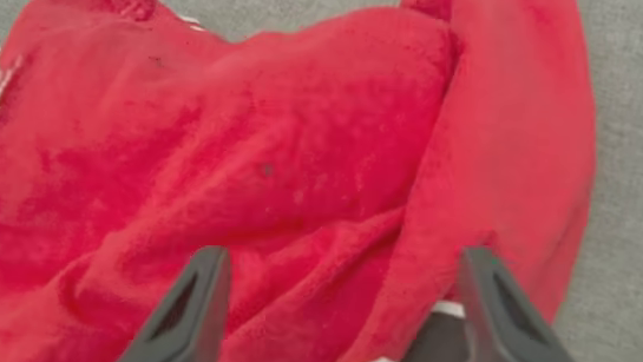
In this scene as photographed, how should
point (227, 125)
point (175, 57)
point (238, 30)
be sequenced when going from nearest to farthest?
1. point (227, 125)
2. point (175, 57)
3. point (238, 30)

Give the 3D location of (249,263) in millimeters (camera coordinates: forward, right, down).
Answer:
(140, -17, 20)

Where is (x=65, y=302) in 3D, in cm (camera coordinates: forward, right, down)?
(13.7, -6.1, 2.9)

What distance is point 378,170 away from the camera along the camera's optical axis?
0.488 ft

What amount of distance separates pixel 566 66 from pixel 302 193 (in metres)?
0.102

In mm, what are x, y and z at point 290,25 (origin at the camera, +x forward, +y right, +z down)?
(237, -12, -62)

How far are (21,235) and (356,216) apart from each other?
0.087m

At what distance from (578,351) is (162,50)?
15.3 cm

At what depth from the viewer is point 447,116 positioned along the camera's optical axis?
15.2cm

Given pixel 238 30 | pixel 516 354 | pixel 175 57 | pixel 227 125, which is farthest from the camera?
pixel 238 30

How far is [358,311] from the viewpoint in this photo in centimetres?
13.2

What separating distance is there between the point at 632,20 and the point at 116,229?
20.9 centimetres

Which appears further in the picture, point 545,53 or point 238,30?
point 238,30

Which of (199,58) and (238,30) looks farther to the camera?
(238,30)

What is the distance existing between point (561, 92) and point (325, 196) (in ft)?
0.273

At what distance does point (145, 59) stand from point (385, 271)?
0.089 m

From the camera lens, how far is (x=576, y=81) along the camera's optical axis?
181mm

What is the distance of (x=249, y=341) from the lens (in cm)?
12.8

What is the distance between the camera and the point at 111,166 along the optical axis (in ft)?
0.489

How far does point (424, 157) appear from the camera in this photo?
14.6 centimetres

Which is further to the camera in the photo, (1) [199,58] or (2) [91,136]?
(1) [199,58]

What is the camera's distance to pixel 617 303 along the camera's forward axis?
17.4 centimetres

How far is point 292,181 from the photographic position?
142 mm
